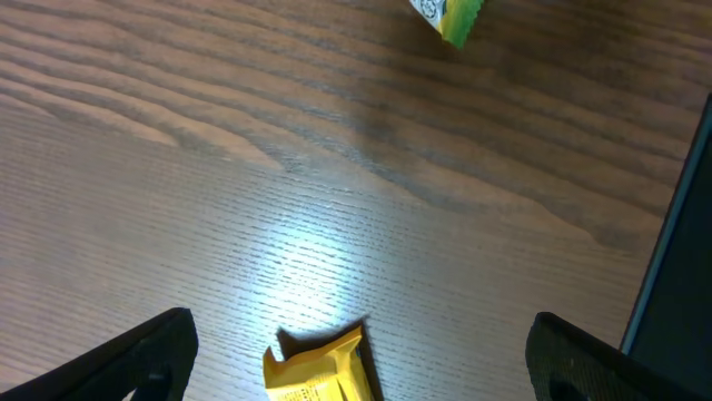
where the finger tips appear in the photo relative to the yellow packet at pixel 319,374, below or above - above
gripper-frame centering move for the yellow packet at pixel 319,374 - left by 19 mm, down by 89 mm
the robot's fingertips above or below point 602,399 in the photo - above
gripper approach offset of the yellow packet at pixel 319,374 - 56 mm
